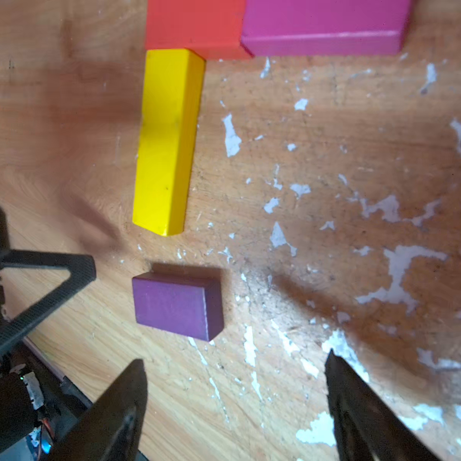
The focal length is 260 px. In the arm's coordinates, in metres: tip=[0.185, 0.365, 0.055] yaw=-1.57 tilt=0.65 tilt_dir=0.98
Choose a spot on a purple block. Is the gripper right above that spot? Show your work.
Purple block: at (176, 303)
Where the gripper would land: (283, 325)
Offset right in the image ≈ -0.058 m
Offset up in the image ≈ 0.003 m
Image right, in the arm's axes = (cos(yaw), sin(yaw)) = (cos(-1.57), sin(-1.57)) = (0.001, -1.000)
Image up, in the arm's axes = (-sin(yaw), cos(yaw)) = (1.000, 0.001)
Move = offset right * image right + offset up * image up = -0.058 * (0.001, -1.000) + 0.003 * (1.000, 0.001) = (0.003, 0.058) m
New position = tip + move = (0.185, 0.365) + (0.003, 0.058) = (0.188, 0.423) m
Length of the move = sqrt(0.003^2 + 0.058^2) = 0.058 m
Lined up (within 0.02 m)? 0.058 >= 0.02, so no
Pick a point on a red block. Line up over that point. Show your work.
Red block: at (199, 26)
Where the gripper would land: (283, 325)
Offset right in the image ≈ -0.038 m
Offset up in the image ≈ 0.133 m
Image right, in the arm's axes = (cos(yaw), sin(yaw)) = (cos(-1.57), sin(-1.57)) = (0.001, -1.000)
Image up, in the arm's axes = (-sin(yaw), cos(yaw)) = (1.000, 0.001)
Move = offset right * image right + offset up * image up = -0.038 * (0.001, -1.000) + 0.133 * (1.000, 0.001) = (0.133, 0.038) m
New position = tip + move = (0.185, 0.365) + (0.133, 0.038) = (0.318, 0.403) m
Length of the move = sqrt(0.133^2 + 0.038^2) = 0.138 m
Lined up before moving (within 0.02 m)? 0.138 >= 0.02, so no
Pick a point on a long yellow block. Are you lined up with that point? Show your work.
Long yellow block: at (173, 69)
Where the gripper would land: (283, 325)
Offset right in the image ≈ -0.057 m
Offset up in the image ≈ 0.120 m
Image right, in the arm's axes = (cos(yaw), sin(yaw)) = (cos(-1.57), sin(-1.57)) = (0.001, -1.000)
Image up, in the arm's axes = (-sin(yaw), cos(yaw)) = (1.000, 0.001)
Move = offset right * image right + offset up * image up = -0.057 * (0.001, -1.000) + 0.120 * (1.000, 0.001) = (0.120, 0.057) m
New position = tip + move = (0.185, 0.365) + (0.120, 0.057) = (0.305, 0.422) m
Length of the move = sqrt(0.120^2 + 0.057^2) = 0.133 m
Lined up (within 0.02 m)? 0.133 >= 0.02, so no
